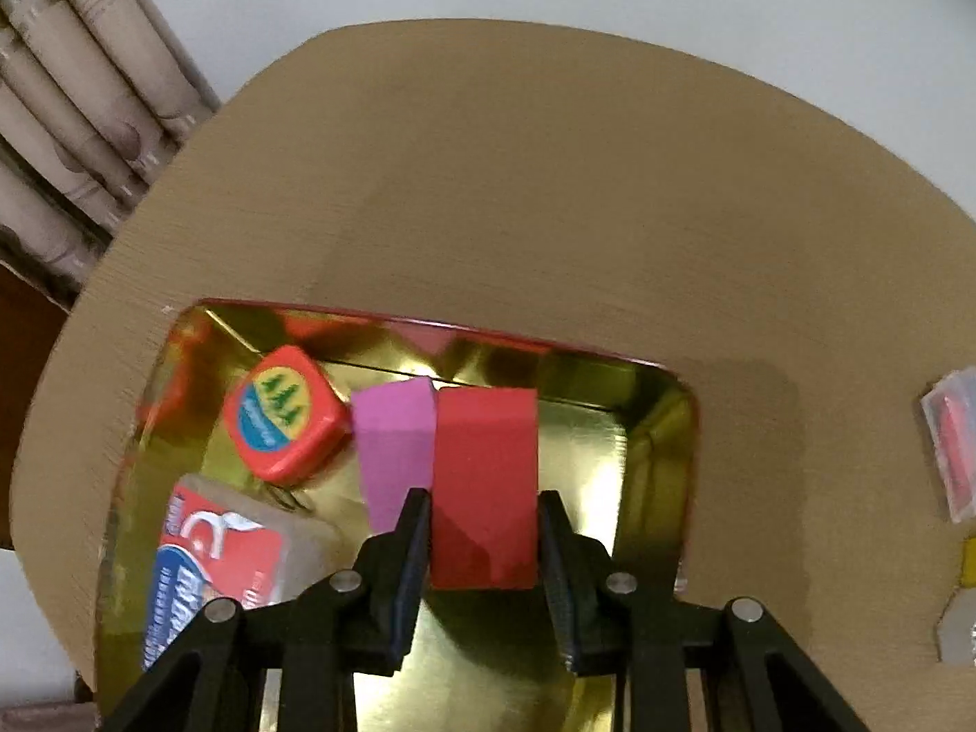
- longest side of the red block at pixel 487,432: 6 centimeters
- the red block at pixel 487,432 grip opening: 3 centimeters
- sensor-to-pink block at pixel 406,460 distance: 13 centimeters
